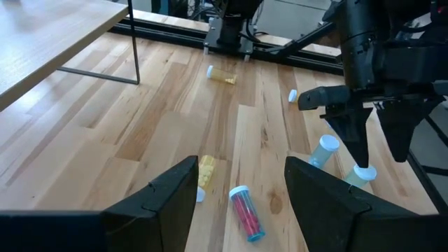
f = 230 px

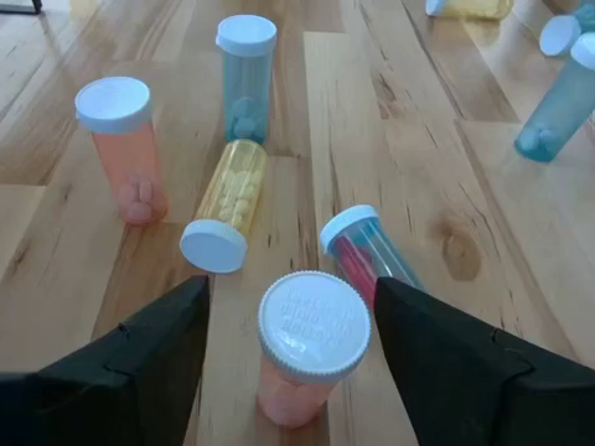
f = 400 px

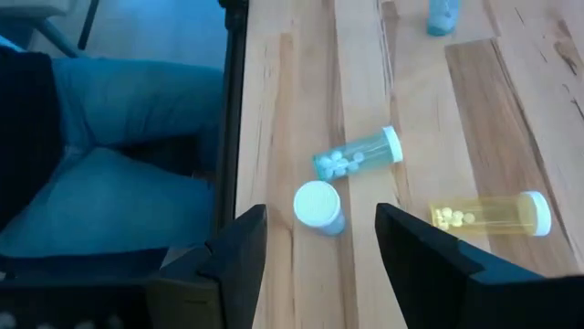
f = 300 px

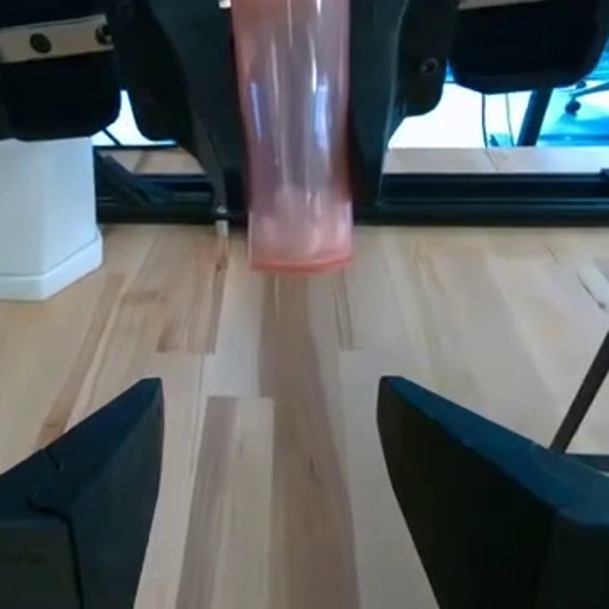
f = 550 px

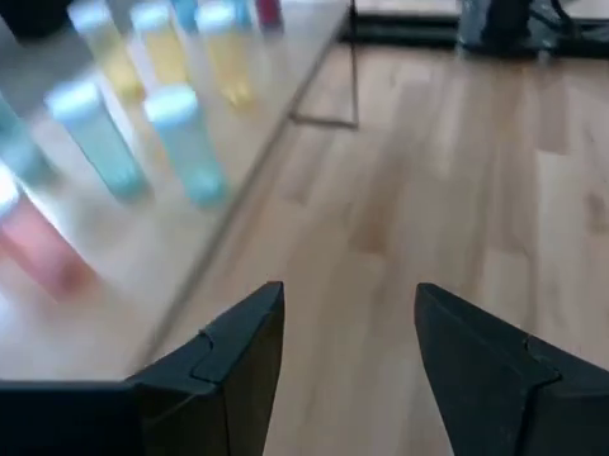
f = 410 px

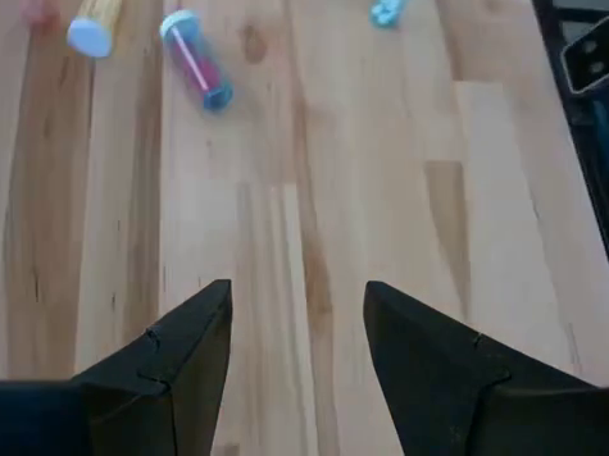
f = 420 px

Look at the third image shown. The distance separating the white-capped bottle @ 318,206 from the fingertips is 2.3 inches.
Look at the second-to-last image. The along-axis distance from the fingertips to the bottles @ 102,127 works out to 5.0 inches.
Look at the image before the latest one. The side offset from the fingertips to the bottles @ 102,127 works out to 5.0 inches left.
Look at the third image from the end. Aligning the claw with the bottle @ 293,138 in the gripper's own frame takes 0.1 inches right and 1.9 inches up.
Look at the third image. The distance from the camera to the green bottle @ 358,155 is 8.7 inches.
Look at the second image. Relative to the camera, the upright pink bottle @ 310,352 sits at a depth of 3.4 inches.
